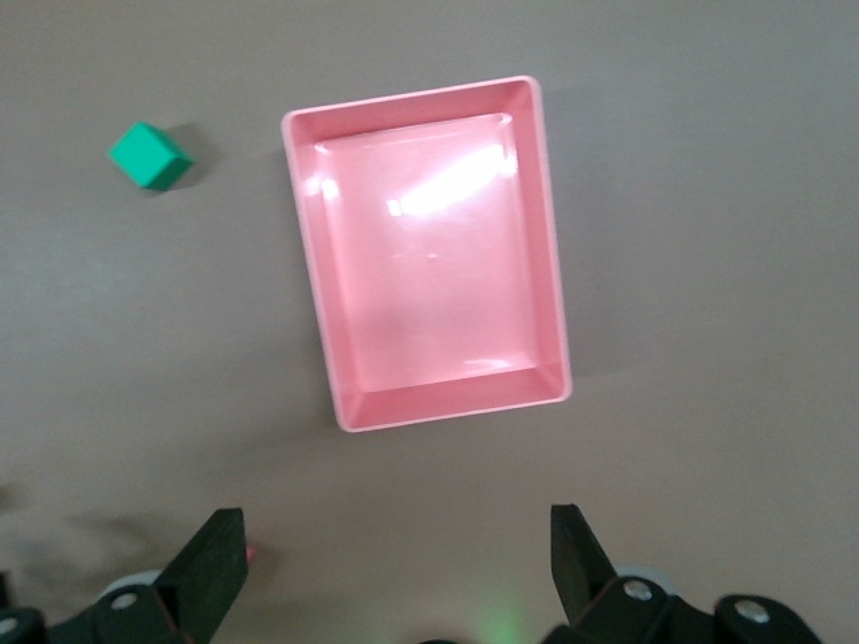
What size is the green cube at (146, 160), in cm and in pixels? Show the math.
Actual span ≈ 5.9 cm
Edges: (129, 178), (169, 138)
Span in pixels = sqrt((169 - 129)^2 + (178 - 138)^2) = 57 px
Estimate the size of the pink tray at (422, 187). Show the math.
Actual span ≈ 32.5 cm
Edges: (408, 95), (457, 414)
Span in pixels = sqrt((457 - 408)^2 + (414 - 95)^2) = 323 px
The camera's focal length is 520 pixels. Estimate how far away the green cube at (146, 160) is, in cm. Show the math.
Depth = focal length * actual span / span in pixels = 520 * 5.9 / 57 = 53.8 cm
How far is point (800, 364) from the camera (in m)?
0.643
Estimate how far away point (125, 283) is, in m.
0.606
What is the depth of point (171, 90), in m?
0.567
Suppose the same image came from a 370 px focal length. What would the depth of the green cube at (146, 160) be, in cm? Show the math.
Depth = focal length * actual span / span in pixels = 370 * 5.9 / 57 = 38.3 cm
